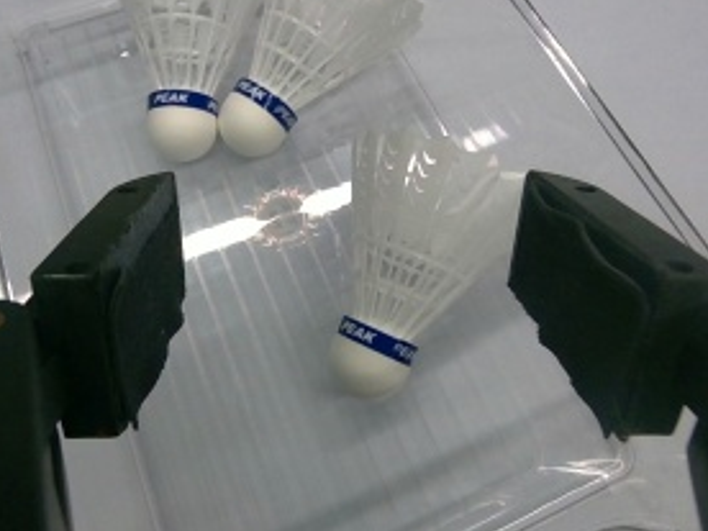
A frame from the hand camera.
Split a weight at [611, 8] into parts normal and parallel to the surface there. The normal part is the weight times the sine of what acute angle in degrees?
90

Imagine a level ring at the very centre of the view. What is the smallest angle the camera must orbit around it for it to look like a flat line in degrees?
70

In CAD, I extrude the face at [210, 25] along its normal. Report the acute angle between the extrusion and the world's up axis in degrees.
40

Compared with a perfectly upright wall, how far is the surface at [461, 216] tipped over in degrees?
57

